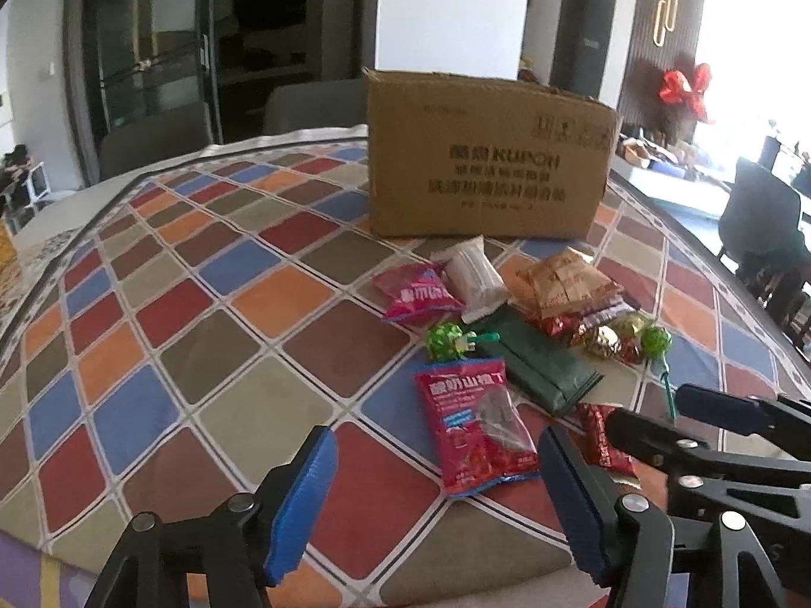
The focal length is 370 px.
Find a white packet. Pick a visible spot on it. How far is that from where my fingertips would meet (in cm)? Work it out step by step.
Where the fingertips would meet: pixel (436, 432), depth ≈ 13.1 cm
White packet: pixel (475, 283), depth ≈ 25.8 cm
Ahead = object depth - fingertip depth = 25.8 - 13.1 = 12.7 cm
Right of the fingertips ≈ 2.8 cm
Down from the fingertips ≈ -7.3 cm
Straight-line distance = √(ahead² + right² + down²) = √(12.7² + 2.8² + (-7.3)²) = 14.9 cm
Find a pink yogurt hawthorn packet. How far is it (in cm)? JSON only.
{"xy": [416, 291], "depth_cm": 23.7}
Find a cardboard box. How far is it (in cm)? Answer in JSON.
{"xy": [465, 155], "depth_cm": 27.8}
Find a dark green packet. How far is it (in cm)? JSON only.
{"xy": [545, 369], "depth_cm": 22.3}
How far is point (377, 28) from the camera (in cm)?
100.5
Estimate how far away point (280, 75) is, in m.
2.352
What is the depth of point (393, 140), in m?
0.259
